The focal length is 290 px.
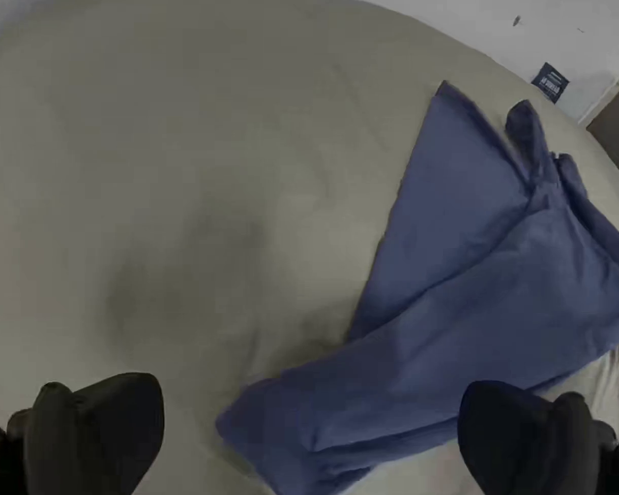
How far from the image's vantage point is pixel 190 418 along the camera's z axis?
12.4 centimetres

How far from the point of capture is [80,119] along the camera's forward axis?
0.597 ft

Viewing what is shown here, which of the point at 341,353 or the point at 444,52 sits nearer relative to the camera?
the point at 341,353

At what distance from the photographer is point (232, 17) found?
0.328 m

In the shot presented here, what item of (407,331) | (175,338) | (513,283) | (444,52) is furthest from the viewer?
(444,52)

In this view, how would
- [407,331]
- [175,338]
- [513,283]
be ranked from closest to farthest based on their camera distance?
[175,338]
[407,331]
[513,283]

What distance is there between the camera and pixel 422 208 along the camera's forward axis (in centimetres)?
22.1

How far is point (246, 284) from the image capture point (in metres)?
0.161

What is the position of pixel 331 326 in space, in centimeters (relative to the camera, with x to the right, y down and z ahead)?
(1.3, 4.5, 16.1)

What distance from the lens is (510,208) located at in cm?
25.8

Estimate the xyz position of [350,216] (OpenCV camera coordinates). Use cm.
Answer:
(2.9, -2.2, 20.0)

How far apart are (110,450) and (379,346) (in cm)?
14.1

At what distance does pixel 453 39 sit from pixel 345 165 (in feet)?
2.616

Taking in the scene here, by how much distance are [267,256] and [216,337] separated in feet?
0.183

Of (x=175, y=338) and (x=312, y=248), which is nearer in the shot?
(x=175, y=338)

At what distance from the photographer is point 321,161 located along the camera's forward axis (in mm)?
218

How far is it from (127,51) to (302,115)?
231 millimetres

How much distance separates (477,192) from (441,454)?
0.235 meters

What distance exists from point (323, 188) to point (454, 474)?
0.750 ft

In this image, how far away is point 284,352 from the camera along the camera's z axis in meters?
0.148

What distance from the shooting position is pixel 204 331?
14.3 centimetres

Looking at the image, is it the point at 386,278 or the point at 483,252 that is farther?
the point at 483,252

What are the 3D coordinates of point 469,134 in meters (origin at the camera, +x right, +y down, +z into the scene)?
(0.194, -0.139, 0.301)
